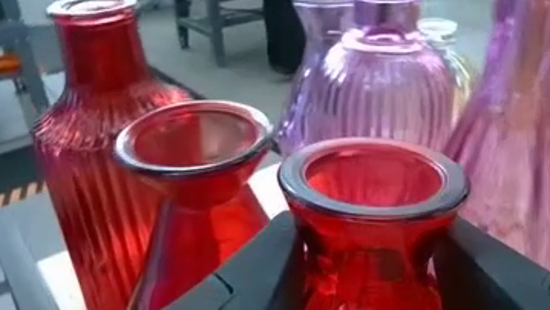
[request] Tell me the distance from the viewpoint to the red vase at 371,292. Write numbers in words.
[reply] nine centimetres
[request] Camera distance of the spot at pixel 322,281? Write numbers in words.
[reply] nine centimetres
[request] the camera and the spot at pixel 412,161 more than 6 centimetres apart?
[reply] yes
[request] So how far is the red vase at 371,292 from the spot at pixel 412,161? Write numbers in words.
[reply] three centimetres
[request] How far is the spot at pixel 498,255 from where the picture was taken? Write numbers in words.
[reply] eight centimetres
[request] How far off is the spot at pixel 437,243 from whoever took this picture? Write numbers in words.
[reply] ten centimetres
